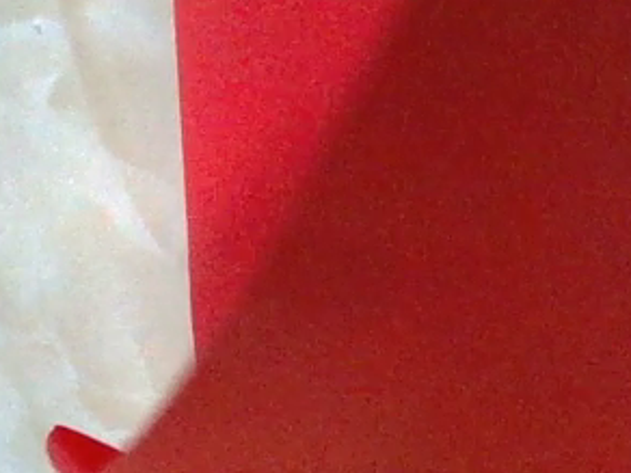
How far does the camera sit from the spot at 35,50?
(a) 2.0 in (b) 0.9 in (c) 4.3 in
(c)
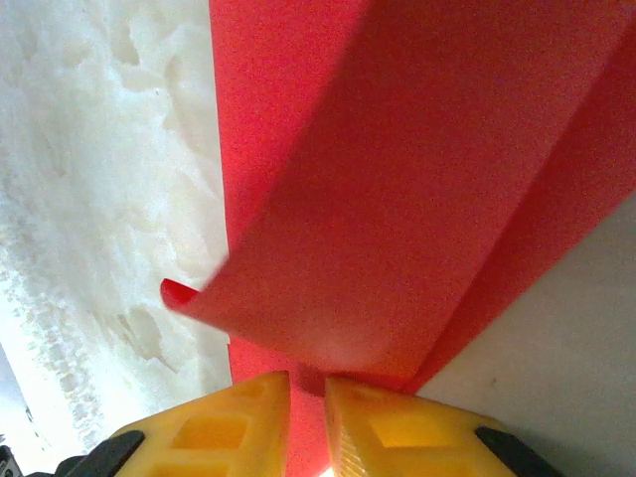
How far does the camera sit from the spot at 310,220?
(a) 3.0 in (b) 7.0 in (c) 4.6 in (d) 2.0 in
(a)
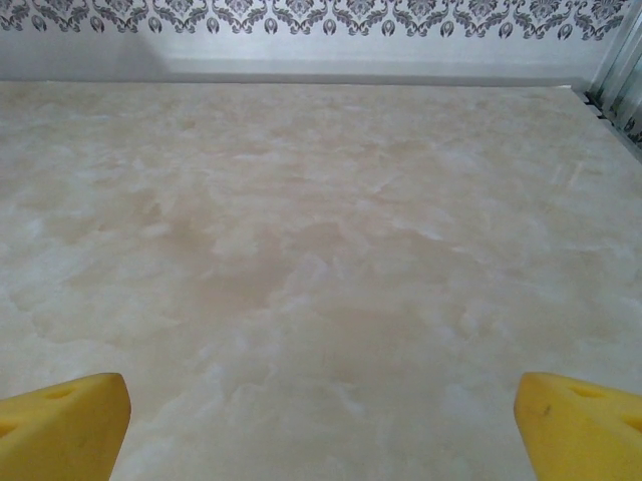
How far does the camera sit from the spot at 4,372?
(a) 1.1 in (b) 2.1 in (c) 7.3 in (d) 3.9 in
(c)
